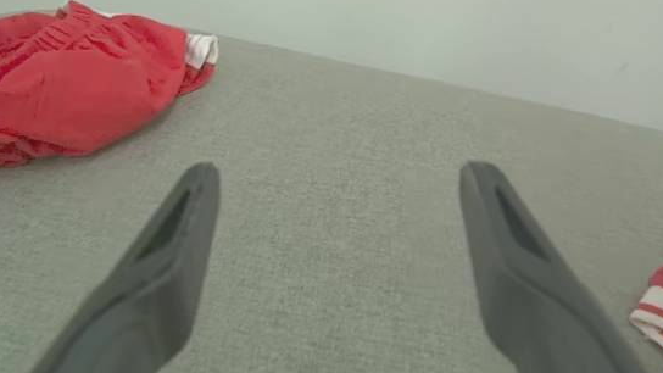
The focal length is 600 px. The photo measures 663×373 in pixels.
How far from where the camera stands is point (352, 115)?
38.8cm

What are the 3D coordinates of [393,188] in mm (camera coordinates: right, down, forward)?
(33, 1, 321)

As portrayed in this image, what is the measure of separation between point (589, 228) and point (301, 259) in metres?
0.163

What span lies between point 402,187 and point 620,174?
0.530 feet

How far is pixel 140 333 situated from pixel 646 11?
65.5cm

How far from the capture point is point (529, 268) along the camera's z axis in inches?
3.18

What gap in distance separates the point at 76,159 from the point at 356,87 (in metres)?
0.206

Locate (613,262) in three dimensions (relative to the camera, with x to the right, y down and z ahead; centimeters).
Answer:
(14.3, 3.9, 30.0)

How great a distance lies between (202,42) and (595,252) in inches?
10.56

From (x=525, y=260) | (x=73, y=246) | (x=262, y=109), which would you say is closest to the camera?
(x=525, y=260)

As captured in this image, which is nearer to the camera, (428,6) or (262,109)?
(262,109)

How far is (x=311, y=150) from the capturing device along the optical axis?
33.9 cm

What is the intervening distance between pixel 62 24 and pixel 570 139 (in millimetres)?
340

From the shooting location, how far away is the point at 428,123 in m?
0.395

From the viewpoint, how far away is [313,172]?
12.71 inches

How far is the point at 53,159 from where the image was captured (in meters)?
0.299

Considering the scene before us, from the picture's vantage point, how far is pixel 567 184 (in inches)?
14.09

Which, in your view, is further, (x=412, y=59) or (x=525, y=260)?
(x=412, y=59)

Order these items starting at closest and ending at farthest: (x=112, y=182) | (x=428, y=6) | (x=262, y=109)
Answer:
(x=112, y=182) < (x=262, y=109) < (x=428, y=6)

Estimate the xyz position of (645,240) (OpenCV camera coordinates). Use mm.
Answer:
(171, 29, 322)

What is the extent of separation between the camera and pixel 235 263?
26.0cm

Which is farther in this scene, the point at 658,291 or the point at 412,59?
the point at 412,59

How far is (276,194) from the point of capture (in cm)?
30.2
